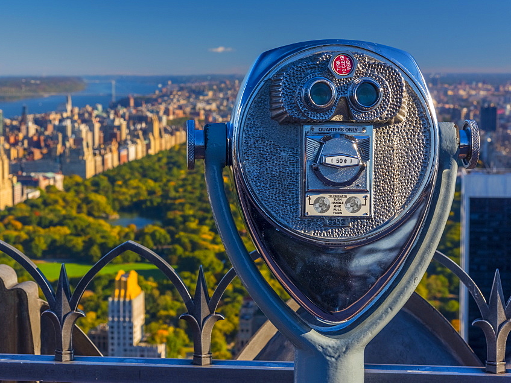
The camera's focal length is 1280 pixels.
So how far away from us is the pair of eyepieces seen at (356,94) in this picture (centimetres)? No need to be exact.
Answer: 194 cm.
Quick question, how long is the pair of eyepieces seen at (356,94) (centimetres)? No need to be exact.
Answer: Probably 12 cm.
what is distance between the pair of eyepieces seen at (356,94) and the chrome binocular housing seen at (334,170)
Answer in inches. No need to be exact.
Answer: approx 5 in
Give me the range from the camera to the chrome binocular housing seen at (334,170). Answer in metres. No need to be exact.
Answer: 1.93 m, roughly.
